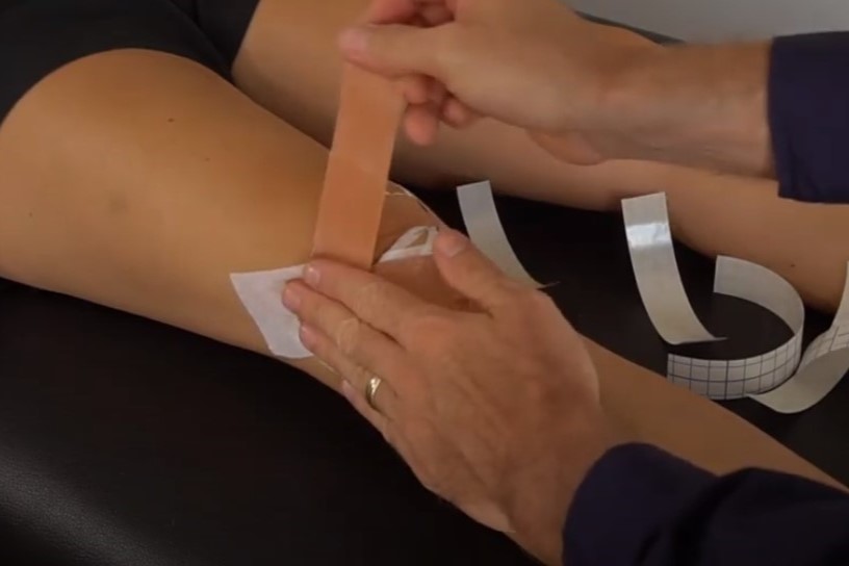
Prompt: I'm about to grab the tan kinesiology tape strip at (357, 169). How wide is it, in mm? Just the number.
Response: 37

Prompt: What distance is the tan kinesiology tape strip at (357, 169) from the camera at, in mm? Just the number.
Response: 1167

